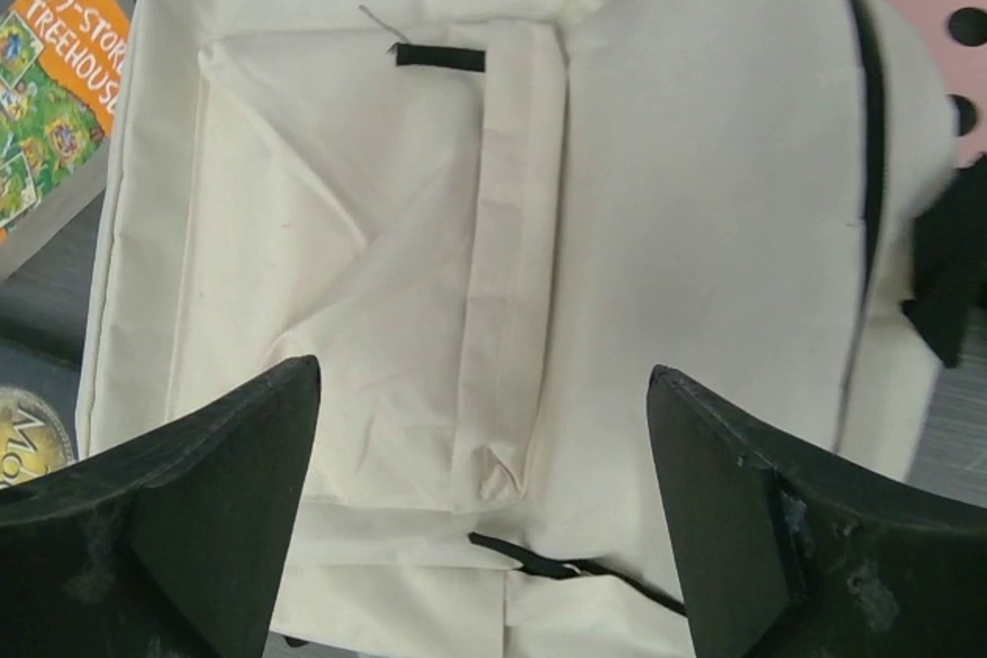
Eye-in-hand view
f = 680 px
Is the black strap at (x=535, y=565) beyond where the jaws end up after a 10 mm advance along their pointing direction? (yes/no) Yes.
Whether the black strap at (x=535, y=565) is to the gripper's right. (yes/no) Yes.
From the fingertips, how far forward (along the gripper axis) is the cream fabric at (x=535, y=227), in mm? 146
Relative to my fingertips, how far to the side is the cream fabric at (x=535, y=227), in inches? 0.9 right
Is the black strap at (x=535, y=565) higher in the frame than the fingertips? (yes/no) No.
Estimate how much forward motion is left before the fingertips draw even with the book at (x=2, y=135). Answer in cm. 27.6
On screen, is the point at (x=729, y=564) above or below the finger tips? Below.
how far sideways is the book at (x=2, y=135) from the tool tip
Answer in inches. 12.4 left
